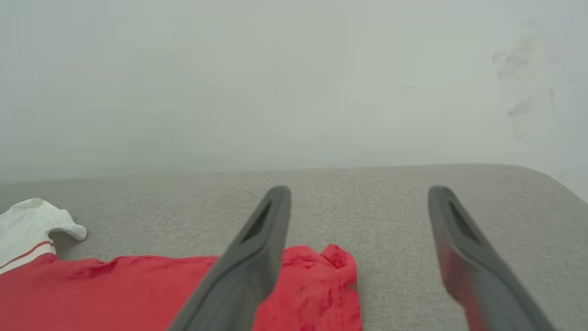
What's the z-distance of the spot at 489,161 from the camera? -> Around 60.6 centimeters.
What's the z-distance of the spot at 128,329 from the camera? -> Around 27.1 centimeters.
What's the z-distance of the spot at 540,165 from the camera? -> Around 59.3 centimeters.
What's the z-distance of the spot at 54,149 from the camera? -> Around 73.2 centimeters.
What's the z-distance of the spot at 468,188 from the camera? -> Around 39.0 centimeters.
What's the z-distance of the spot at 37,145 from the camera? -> Around 73.4 centimeters.
